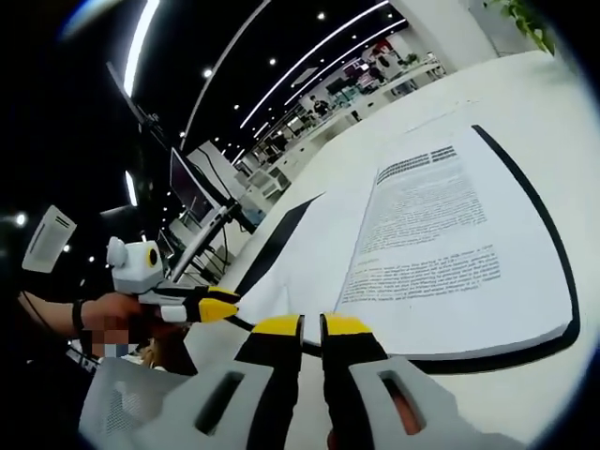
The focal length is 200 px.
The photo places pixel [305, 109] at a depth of 509 centimetres.
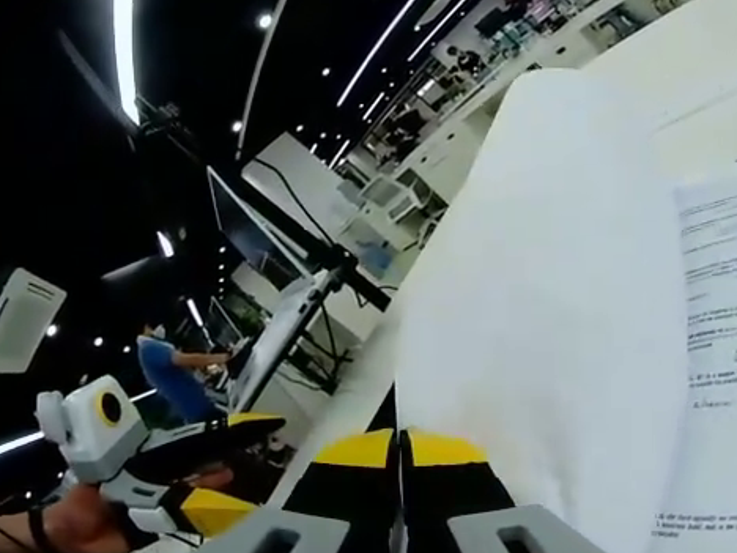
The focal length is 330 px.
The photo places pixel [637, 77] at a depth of 33 centimetres.
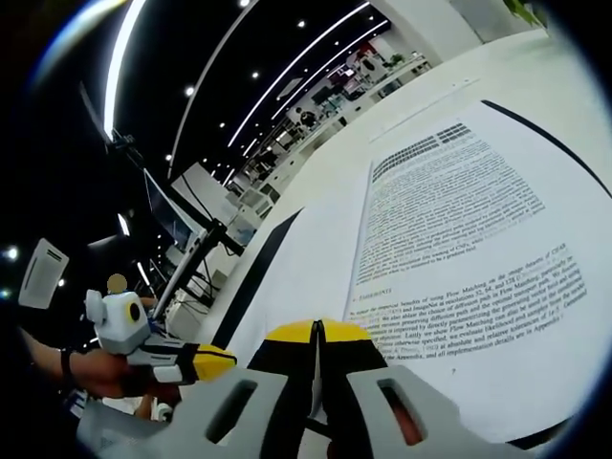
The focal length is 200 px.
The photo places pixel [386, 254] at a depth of 13 centimetres.
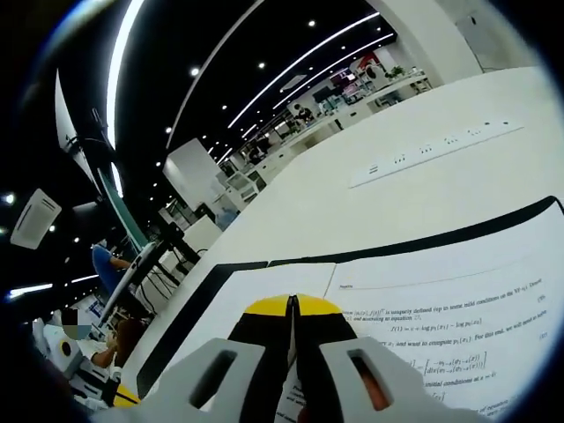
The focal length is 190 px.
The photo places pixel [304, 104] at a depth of 494 centimetres.
